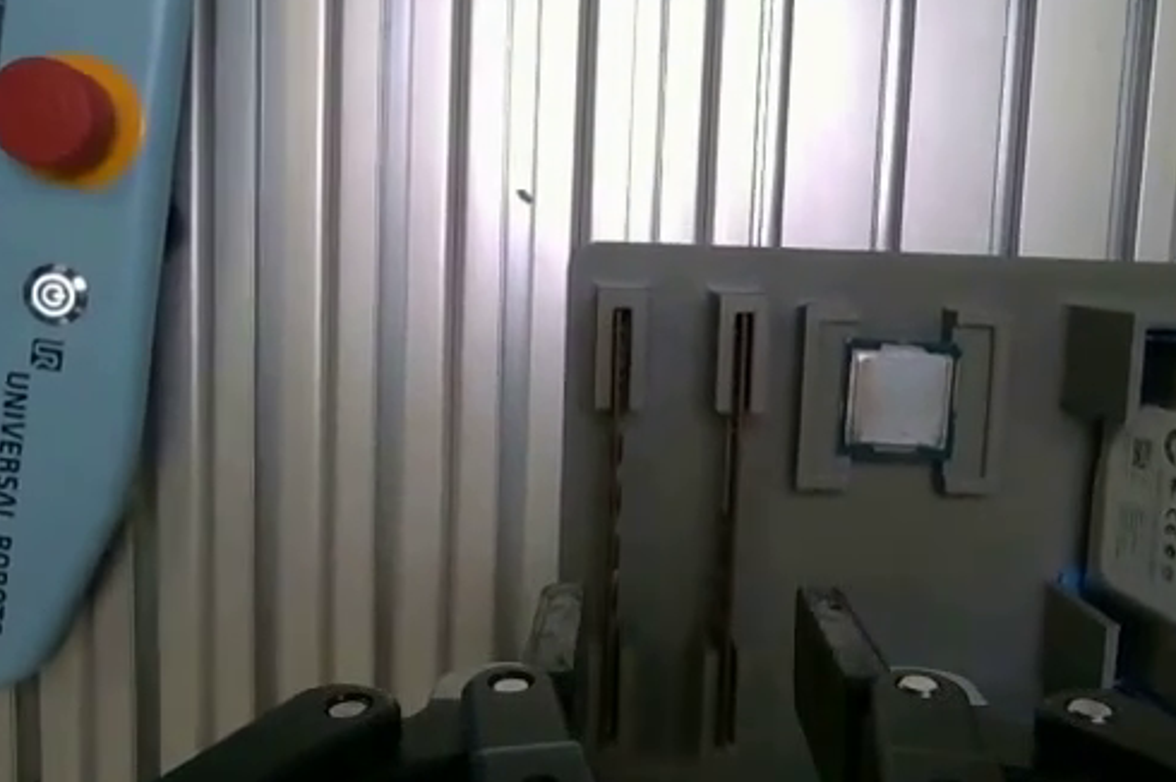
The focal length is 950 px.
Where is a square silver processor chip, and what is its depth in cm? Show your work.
Location: (896, 380)
Opposite edges: (900, 344), (900, 454)
Apparent size = 454 − 344 = 110 px
True size ≈ 3.5 cm
Depth = focal length × true size ÷ apparent size = 950 × 3.5 ÷ 110 = 30.2 cm
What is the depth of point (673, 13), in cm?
29.8
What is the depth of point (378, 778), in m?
0.102
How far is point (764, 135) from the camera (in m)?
0.303
